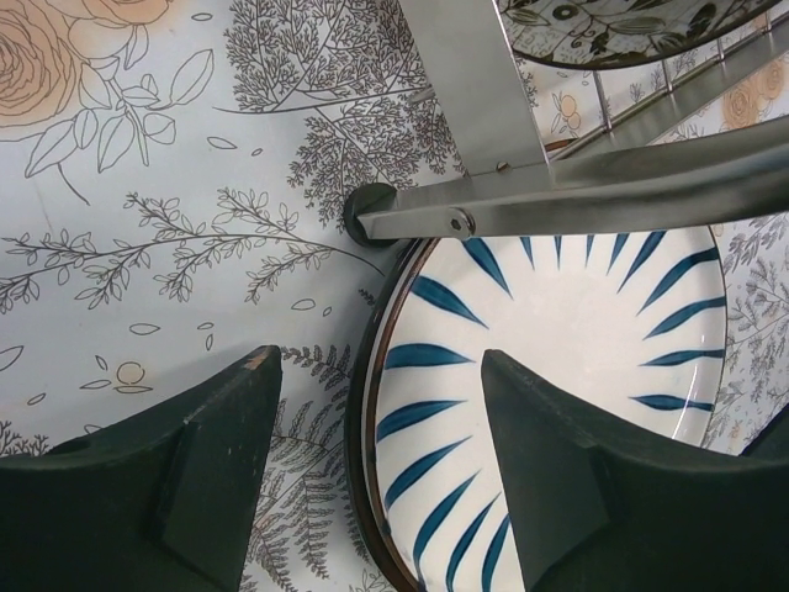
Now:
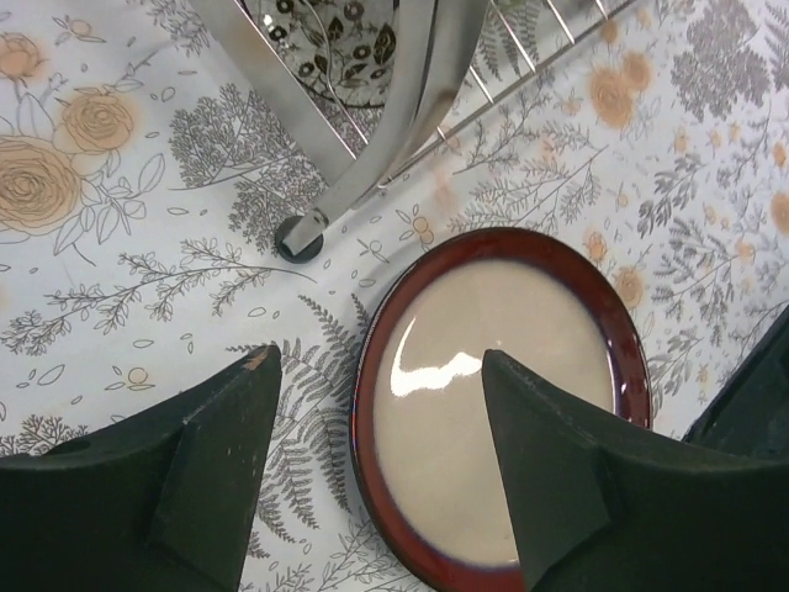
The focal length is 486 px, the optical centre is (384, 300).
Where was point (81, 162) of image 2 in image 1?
[87, 34]
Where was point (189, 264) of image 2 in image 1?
[225, 224]
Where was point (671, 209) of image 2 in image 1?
[758, 247]
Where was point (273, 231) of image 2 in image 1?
[343, 196]
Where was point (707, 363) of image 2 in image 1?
[742, 419]
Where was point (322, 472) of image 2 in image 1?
[345, 514]
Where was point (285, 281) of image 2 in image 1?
[346, 268]
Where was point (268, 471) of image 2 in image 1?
[281, 508]
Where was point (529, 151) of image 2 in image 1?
hidden
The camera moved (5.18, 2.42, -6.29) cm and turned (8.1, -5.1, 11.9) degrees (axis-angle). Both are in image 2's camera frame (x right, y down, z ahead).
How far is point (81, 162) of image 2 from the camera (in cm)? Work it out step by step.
In image 1: (87, 34)
Lens distortion: small
With the camera's turn undone = (87, 34) rotated by (-8.1, 5.1, -11.9) degrees = (121, 182)
Parallax in x = 121 - 81 = 40 px
Pixels from centre = 121 - 384 = -263 px
Depth = (focal length × move right - pixels from centre × move ahead) / parallax = (486 × 5.18 - (-263) × (-6.29)) / 40 = (2517.48 - 1654.27) / 40 = 863.21 / 40 = 21.6 cm
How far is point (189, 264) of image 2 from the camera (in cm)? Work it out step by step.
In image 1: (225, 224)
Lens distortion: small
With the camera's turn undone = (225, 224) rotated by (-8.1, 5.1, -11.9) degrees = (268, 323)
Parallax in x = 268 - 189 = 79 px
Pixels from centre = 268 - 384 = -116 px
Depth = (focal length × move right - pixels from centre × move ahead) / parallax = (486 × 5.18 - (-116) × (-6.29)) / 79 = (2517.48 - 729.64) / 79 = 1787.84 / 79 = 22.6 cm
